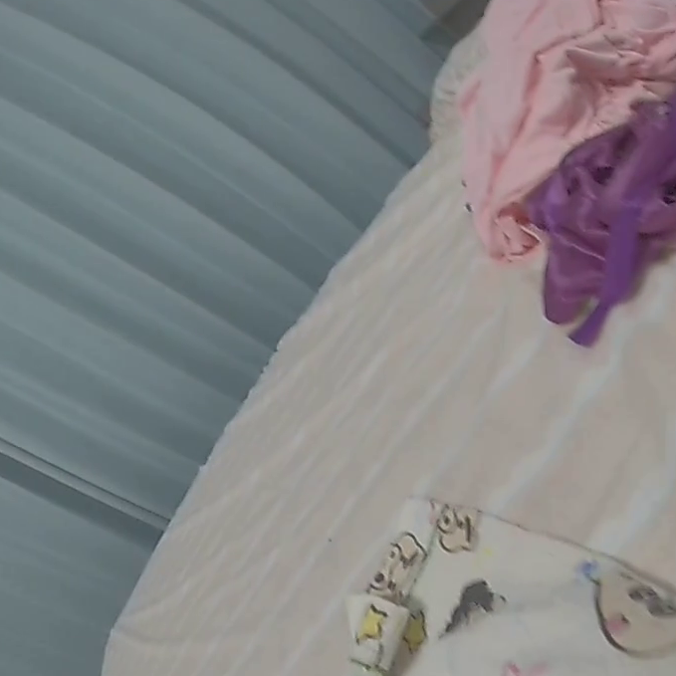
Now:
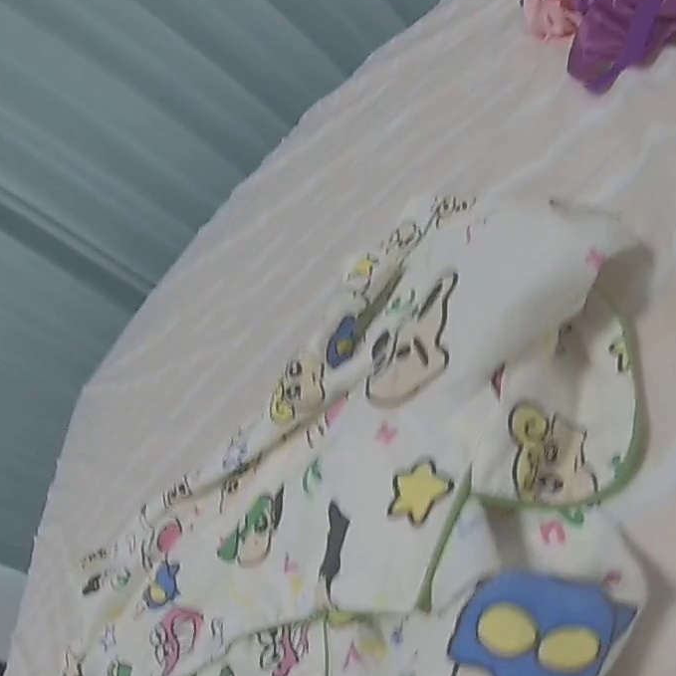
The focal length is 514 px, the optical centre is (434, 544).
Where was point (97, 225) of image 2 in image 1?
[96, 465]
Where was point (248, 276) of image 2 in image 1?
[250, 550]
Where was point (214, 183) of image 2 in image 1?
[202, 410]
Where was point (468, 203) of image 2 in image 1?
[471, 519]
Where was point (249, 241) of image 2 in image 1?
[244, 500]
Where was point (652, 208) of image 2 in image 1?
out of view
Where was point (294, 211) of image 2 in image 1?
[283, 472]
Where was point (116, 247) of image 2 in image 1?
[114, 482]
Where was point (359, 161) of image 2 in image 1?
[339, 417]
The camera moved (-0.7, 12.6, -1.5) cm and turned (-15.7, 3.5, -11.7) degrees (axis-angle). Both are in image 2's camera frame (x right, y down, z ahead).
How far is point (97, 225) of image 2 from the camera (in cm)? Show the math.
Same point in image 1: (96, 465)
Lens distortion: too large to triangulate
Estimated depth ~ 111.7 cm
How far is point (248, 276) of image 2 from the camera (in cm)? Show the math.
Same point in image 1: (250, 550)
Lens distortion: too large to triangulate
Estimated depth ~ 54.6 cm
